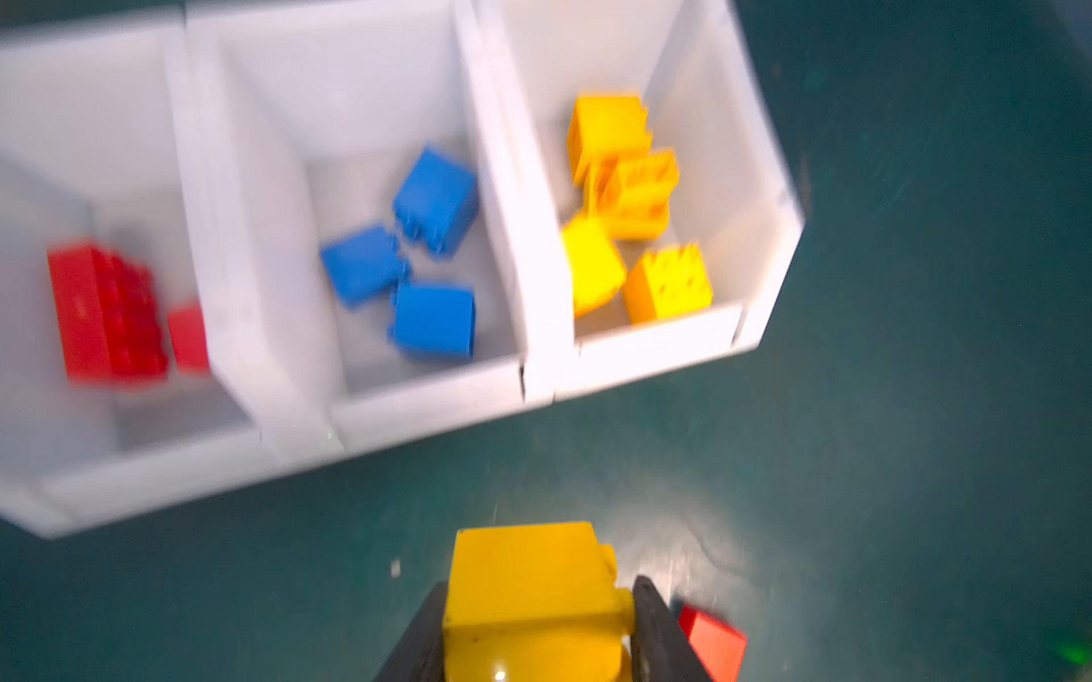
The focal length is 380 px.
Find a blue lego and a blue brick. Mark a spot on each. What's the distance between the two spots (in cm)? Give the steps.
Blue lego: at (438, 195), depth ~ 20.3 cm
Blue brick: at (434, 308), depth ~ 19.2 cm
Difference across the image ~ 5.8 cm
Depth difference = 20.3 - 19.2 = 1.1 cm
Straight-line distance = sqrt(difference across the image**2 + depth difference**2) = sqrt(5.8**2 + 1.1**2) = 5.9 cm
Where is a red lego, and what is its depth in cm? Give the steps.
Pixel: (104, 294)
Opposite edges: (97, 248), (119, 383)
Apparent span = sqrt((119 - 97)**2 + (383 - 248)**2) = 137 px
Actual span ~ 6.2 cm
Depth = focal length * actual span / apparent span = 380 * 6.2 / 137 = 17.2 cm
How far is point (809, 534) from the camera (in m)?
0.23
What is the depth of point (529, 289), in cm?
15.1
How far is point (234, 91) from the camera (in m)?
0.17
